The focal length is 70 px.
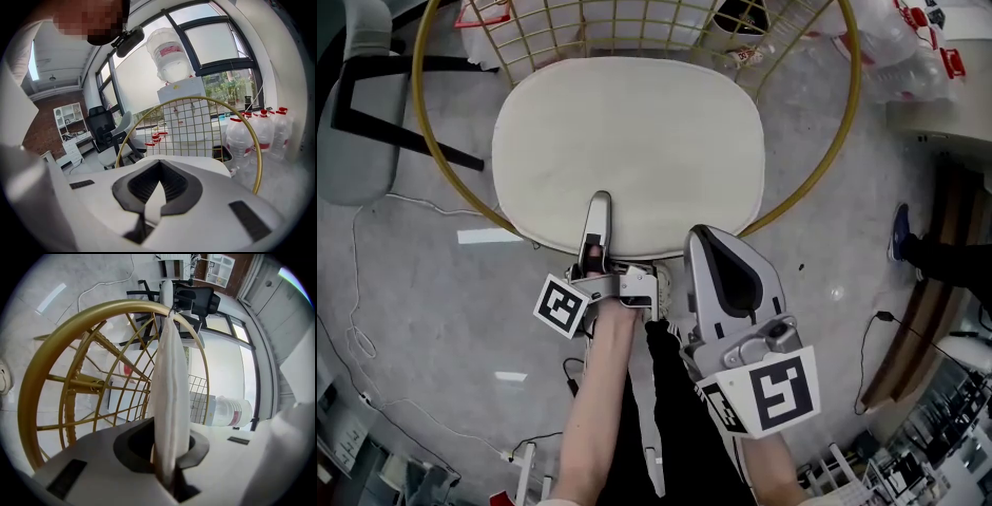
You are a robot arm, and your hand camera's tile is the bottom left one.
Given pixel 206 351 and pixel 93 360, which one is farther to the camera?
pixel 206 351

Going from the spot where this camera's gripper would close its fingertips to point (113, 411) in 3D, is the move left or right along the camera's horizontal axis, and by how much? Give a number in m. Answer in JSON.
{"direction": "left", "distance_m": 0.350}

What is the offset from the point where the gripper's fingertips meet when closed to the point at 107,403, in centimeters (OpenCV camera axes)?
(-41.9, 14.6, 41.3)

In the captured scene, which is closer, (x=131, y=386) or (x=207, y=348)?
(x=131, y=386)

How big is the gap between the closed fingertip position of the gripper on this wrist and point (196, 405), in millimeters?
379

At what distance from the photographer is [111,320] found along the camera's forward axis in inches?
16.88

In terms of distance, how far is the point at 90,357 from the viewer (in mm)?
355

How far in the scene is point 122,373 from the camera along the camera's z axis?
1.500 ft

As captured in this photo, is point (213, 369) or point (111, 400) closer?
point (111, 400)

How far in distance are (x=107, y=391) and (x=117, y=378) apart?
5.72 inches

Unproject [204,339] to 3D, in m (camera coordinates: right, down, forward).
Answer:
(0.954, -0.805, 1.244)

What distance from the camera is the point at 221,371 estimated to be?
1061 millimetres

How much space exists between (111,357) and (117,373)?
0.481 ft

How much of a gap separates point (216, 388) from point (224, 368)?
0.427 m

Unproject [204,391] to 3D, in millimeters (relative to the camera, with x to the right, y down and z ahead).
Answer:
(759, 207, 1053)

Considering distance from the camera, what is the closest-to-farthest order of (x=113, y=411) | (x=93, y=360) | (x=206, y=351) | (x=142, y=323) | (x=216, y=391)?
(x=93, y=360)
(x=113, y=411)
(x=142, y=323)
(x=216, y=391)
(x=206, y=351)

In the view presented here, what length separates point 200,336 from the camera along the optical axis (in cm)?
60.9

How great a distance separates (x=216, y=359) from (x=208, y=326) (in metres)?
0.889

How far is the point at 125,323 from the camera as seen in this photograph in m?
0.594

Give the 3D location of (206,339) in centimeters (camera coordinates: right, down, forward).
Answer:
(100.2, -82.2, 123.8)

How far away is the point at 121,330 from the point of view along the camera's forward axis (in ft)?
1.890

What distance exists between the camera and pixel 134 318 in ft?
2.307

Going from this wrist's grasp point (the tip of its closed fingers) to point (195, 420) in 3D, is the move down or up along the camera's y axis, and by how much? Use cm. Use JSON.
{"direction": "down", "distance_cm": 19.3}

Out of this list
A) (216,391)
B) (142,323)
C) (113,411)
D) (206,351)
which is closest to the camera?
(113,411)

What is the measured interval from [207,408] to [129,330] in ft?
3.100

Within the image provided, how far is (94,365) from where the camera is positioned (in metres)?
0.391

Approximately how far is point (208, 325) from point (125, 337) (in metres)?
1.843
